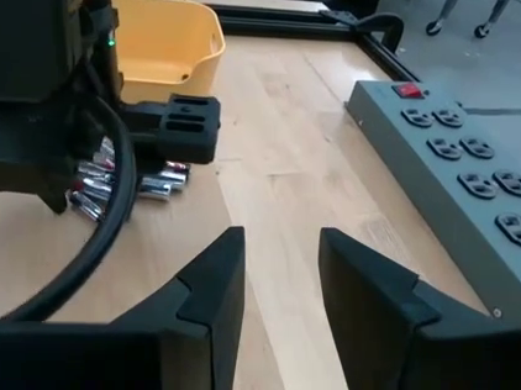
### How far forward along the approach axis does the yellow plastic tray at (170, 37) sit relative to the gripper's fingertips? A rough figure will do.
40 centimeters.

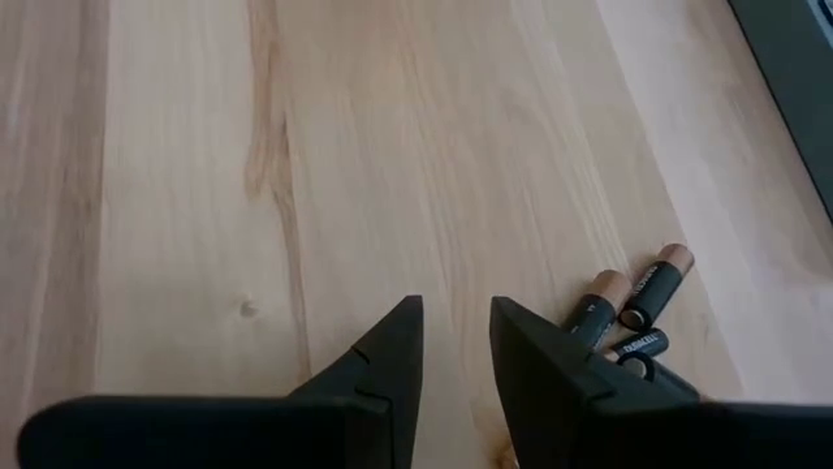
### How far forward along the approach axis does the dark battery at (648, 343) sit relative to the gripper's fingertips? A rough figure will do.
4 centimeters.

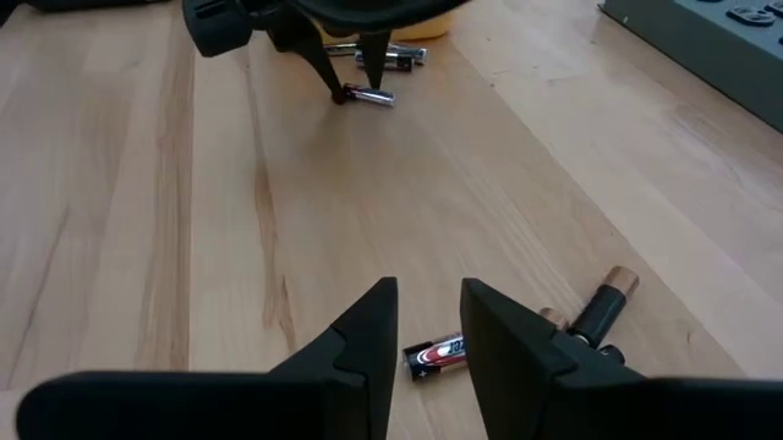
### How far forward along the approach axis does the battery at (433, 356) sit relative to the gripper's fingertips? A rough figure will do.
4 centimeters.

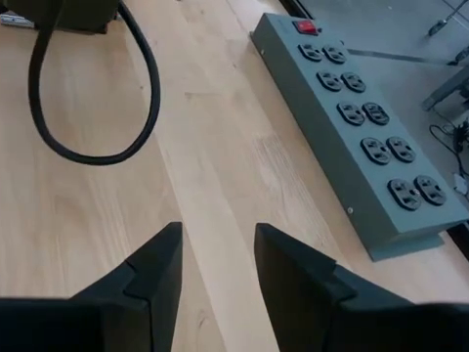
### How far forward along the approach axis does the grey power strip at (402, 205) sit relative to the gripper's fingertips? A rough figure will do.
16 centimeters.

